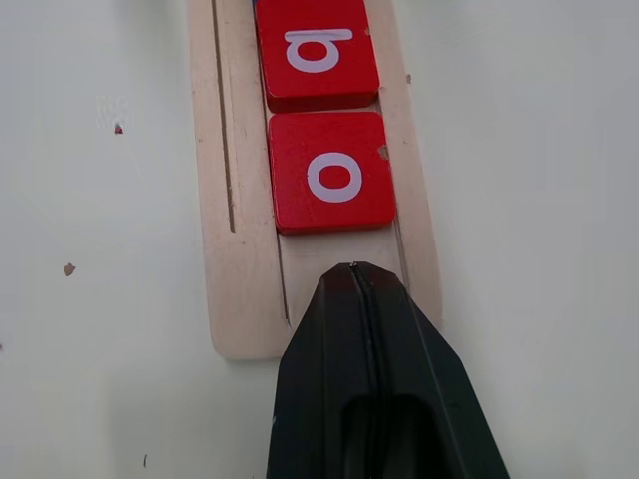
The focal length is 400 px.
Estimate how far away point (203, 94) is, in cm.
10.6
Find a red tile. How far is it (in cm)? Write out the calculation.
Position in the image: (331, 180)
Opposite edges: (327, 112), (336, 230)
Size in the image = sqrt((336 - 327)^2 + (230 - 112)^2) = 118 px
Actual size: about 3.1 cm
Distance = focal length * actual size / size in the image = 400 * 3.1 / 118 = 10.5 cm
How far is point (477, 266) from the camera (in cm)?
11.1
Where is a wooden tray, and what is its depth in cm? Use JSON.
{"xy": [263, 273], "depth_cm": 9.8}
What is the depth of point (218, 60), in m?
0.108
